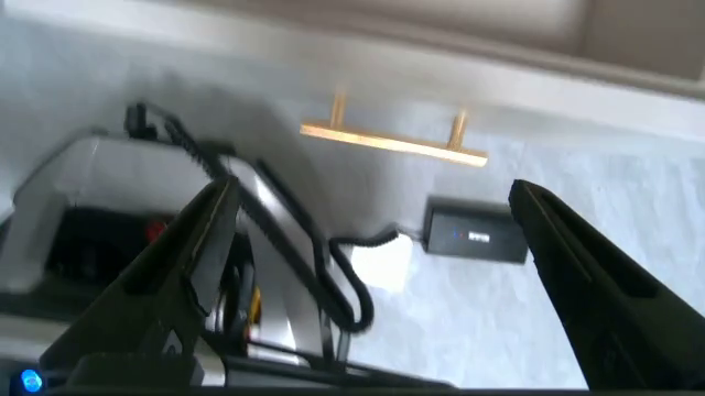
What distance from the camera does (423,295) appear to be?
816 mm

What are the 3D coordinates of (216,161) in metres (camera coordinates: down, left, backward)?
(-0.052, 0.192, -0.512)

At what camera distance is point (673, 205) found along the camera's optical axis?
2.441 ft

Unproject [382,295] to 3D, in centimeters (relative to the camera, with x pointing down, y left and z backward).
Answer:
(22.5, -7.4, -82.0)

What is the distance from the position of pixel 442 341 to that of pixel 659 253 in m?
0.517

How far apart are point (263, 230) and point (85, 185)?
288mm

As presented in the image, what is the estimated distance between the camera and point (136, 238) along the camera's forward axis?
22.06 inches

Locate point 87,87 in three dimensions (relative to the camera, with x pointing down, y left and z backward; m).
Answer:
(-0.227, 0.540, -0.727)

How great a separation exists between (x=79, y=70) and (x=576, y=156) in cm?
103.7

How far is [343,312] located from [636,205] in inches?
26.04

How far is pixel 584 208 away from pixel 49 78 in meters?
1.155

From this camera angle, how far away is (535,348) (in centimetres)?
84.3

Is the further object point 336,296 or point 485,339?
point 485,339

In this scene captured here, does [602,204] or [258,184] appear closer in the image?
[258,184]

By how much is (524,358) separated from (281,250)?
68.7 cm

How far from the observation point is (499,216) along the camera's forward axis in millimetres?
742

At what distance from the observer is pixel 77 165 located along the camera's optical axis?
53.3 centimetres

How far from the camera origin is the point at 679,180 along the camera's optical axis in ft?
2.394

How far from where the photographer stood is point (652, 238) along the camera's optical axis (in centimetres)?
76.9

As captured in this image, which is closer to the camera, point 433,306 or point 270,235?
point 270,235

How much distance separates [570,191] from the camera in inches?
29.51
